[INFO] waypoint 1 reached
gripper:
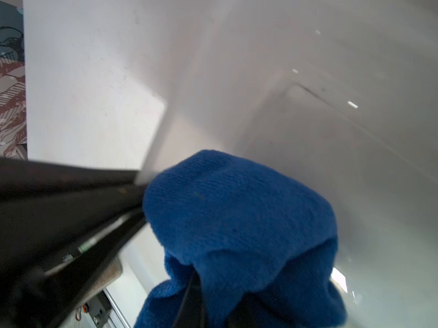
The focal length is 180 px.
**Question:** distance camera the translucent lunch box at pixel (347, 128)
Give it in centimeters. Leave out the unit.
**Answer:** 10.0

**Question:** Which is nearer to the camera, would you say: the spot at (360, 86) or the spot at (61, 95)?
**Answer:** spot at (360, 86)

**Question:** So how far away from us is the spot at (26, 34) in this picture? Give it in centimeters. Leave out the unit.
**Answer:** 29.4

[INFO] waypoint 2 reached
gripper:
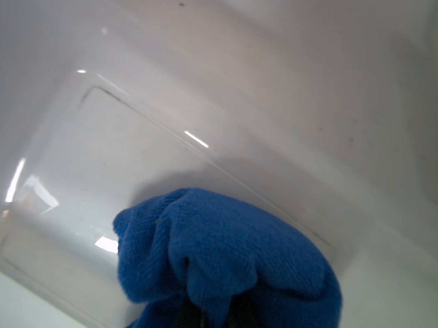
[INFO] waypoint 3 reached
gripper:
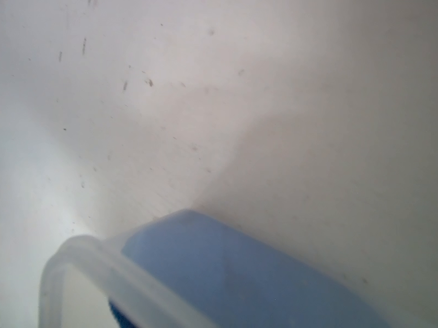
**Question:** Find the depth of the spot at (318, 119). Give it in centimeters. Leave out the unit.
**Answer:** 7.9

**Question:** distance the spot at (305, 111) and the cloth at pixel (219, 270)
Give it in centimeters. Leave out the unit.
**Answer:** 7.6

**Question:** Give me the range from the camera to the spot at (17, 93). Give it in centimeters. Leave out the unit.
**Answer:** 20.4

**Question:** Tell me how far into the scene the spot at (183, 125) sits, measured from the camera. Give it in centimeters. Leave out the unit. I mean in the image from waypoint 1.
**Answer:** 15.5

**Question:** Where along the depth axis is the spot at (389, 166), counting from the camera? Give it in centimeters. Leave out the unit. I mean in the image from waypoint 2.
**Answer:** 9.8

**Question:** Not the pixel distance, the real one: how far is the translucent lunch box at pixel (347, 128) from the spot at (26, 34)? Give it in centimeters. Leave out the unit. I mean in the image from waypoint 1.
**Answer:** 47.6

